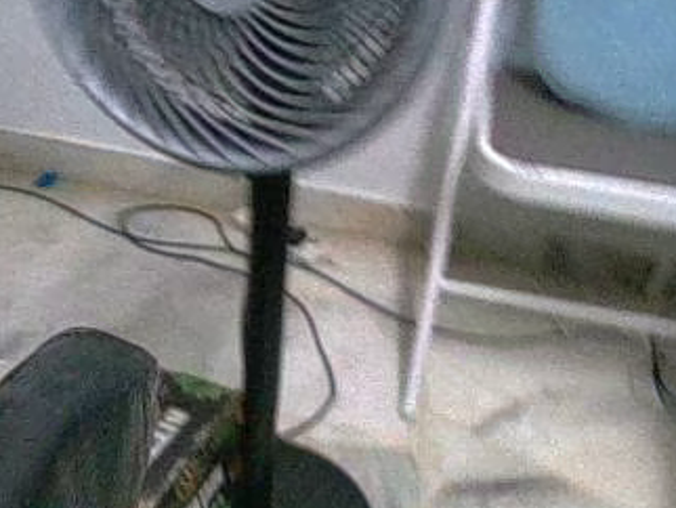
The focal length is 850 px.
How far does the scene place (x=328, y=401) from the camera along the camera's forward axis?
1133 millimetres

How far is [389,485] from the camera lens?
1.03m

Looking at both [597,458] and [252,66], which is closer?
[252,66]

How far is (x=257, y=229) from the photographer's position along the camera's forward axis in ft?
2.40

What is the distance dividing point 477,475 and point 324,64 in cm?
68.7

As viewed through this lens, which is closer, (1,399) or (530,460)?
(1,399)

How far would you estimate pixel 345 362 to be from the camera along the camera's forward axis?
120.0 centimetres

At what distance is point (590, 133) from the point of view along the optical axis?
40.44 inches

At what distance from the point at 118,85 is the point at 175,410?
1.462 ft

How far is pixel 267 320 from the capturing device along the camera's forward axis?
2.547 ft

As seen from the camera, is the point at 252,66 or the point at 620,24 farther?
the point at 620,24

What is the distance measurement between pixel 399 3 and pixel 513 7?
2.331ft

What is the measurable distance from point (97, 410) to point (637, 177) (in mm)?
941

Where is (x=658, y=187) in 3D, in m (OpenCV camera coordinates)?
(0.351, -0.072, 0.935)

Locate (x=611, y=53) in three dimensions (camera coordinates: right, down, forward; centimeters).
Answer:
(33.4, -24.4, 105.3)

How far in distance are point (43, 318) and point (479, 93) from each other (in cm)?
67.5

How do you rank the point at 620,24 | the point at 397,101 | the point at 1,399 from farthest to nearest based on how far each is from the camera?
the point at 620,24 > the point at 397,101 > the point at 1,399

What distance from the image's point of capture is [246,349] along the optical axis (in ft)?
2.61

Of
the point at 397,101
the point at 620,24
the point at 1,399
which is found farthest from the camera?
the point at 620,24

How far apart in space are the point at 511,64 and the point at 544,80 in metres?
0.08

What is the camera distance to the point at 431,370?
120.1 cm

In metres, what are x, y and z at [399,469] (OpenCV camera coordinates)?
(0.076, 0.269, 1.052)

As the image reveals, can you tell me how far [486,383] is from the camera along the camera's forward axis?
1.19m
